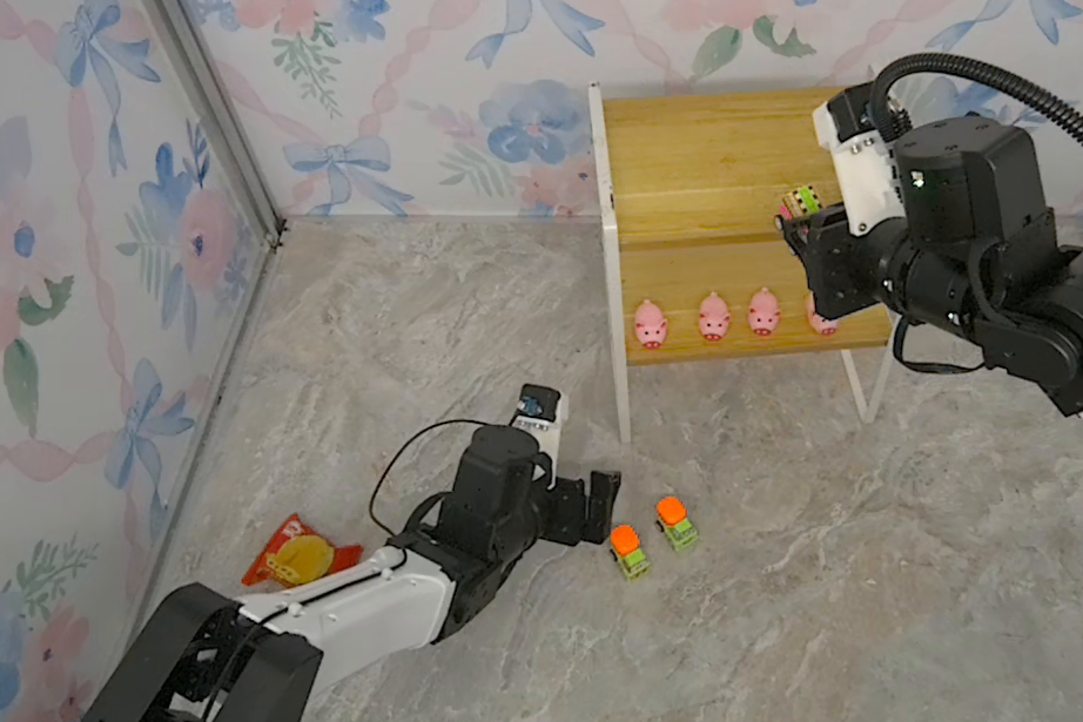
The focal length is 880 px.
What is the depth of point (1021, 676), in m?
0.85
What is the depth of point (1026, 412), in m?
1.03
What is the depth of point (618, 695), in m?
0.84
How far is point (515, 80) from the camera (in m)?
1.09
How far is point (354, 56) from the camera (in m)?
1.06
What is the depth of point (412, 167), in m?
1.19
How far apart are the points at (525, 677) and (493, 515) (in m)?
0.24
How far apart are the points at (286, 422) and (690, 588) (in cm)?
50.8
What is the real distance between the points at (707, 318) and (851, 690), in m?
0.38
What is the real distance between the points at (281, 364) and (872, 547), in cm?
72.7
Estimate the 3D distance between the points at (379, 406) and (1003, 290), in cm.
77.6
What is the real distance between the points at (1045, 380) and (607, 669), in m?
0.56
